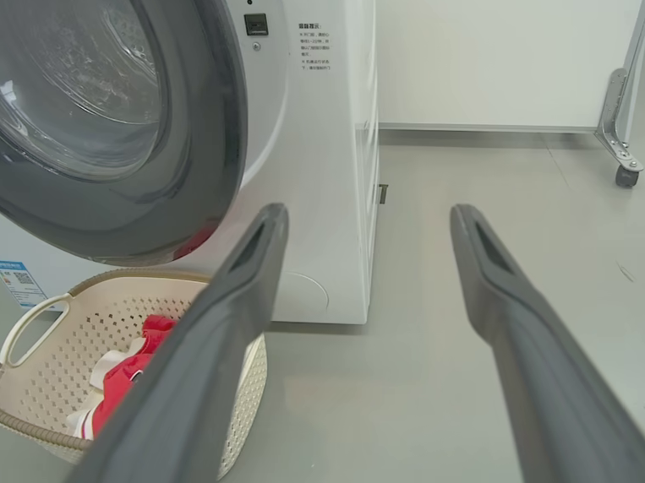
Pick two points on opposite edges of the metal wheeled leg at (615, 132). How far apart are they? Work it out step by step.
Real size ≈ 25.9 cm
Opposite edges: (608, 85), (624, 187)
Size in pixels = √((624 - 608)² + (187 - 85)²) = 103 px
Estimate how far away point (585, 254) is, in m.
0.780
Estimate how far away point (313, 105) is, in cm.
43.7
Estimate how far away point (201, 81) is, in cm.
32.1
